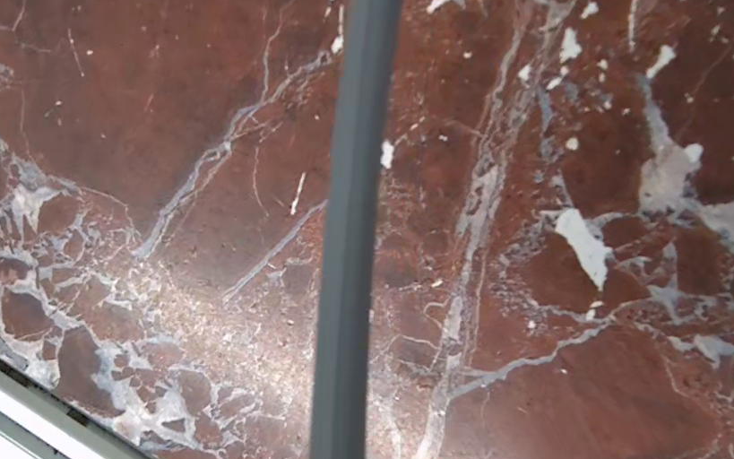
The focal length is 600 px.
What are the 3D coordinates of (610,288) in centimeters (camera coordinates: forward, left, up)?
(21.3, -8.3, -2.0)

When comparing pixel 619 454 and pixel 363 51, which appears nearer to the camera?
pixel 363 51

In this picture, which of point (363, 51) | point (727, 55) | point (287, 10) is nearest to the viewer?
point (363, 51)

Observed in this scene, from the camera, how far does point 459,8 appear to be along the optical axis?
0.219 metres

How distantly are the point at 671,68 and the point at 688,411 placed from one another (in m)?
0.107

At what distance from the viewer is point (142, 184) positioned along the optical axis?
24.1cm

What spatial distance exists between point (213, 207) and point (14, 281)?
9.9 cm

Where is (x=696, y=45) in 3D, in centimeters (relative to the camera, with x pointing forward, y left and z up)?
(20.7, -10.3, 5.3)

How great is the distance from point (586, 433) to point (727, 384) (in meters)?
0.047

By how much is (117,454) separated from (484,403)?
0.528 ft

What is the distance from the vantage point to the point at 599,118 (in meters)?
0.212

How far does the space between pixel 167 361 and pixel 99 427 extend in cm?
5.0

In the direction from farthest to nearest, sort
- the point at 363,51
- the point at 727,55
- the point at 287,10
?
1. the point at 287,10
2. the point at 727,55
3. the point at 363,51

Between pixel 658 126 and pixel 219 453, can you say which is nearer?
pixel 658 126

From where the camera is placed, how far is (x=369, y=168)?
8.4cm

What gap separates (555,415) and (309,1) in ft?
0.541

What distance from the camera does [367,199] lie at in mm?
84

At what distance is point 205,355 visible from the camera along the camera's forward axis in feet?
0.785

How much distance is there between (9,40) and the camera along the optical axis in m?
0.249

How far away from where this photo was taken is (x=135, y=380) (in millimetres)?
245

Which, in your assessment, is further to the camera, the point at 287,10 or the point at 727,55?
the point at 287,10

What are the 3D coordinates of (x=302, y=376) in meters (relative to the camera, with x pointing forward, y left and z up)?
(0.233, 0.026, -0.055)

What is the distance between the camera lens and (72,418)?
0.857 ft
